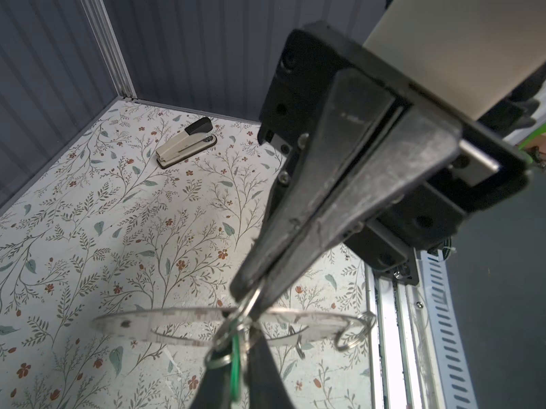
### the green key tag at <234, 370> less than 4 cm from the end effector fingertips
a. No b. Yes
b. Yes

